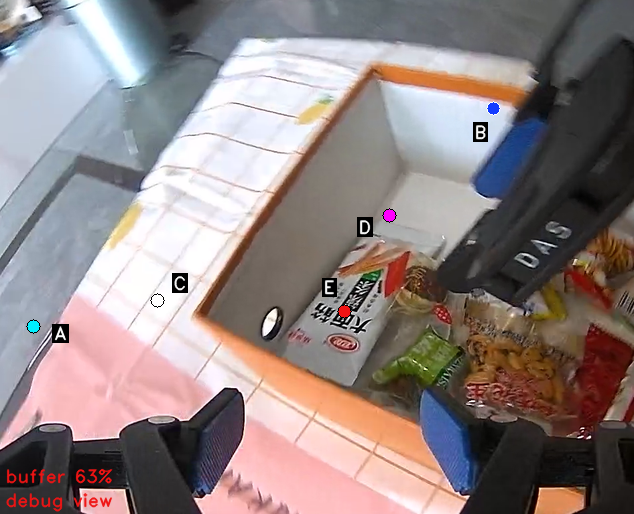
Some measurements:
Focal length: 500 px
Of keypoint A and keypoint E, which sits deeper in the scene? Keypoint A lies farther out.
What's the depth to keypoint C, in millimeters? Around 382 mm.
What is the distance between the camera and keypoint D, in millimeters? It's about 360 mm away.
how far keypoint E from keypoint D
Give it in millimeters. Somewhere around 92 mm.
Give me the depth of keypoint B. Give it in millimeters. Around 301 mm.
